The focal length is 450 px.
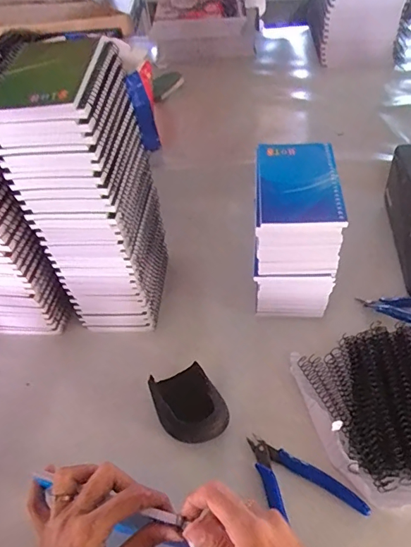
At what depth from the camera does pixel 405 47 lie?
34.52 inches

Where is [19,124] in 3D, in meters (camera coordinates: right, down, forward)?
(-0.143, -0.114, 0.364)

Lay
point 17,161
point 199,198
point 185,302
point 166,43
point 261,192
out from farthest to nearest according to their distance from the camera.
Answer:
point 166,43, point 199,198, point 185,302, point 261,192, point 17,161

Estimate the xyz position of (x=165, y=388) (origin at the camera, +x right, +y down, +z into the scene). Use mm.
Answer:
(-43, 124, 487)

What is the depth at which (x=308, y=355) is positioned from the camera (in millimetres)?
497

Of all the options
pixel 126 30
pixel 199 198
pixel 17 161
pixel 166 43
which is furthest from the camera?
pixel 126 30

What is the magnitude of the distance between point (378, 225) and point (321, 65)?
1.461ft

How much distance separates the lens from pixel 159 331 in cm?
54.1

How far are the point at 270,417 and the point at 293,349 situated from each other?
8.6cm

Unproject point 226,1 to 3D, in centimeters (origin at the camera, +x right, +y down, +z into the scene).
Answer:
(4.4, -54.5, 93.8)

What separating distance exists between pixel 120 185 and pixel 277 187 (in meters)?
0.151

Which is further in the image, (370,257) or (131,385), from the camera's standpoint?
(370,257)

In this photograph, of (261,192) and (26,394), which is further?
(26,394)

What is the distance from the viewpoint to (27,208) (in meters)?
0.430

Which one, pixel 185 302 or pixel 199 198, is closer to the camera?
pixel 185 302

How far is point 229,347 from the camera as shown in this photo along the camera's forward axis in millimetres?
520

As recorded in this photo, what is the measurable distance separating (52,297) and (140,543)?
0.952 ft

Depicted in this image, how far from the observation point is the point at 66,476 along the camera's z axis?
354 millimetres

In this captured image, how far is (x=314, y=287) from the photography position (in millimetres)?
482

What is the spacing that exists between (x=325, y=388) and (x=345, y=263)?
189 mm

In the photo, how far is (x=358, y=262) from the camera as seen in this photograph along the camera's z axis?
598 mm

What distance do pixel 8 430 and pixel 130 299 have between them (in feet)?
0.612

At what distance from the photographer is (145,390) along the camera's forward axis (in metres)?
0.490
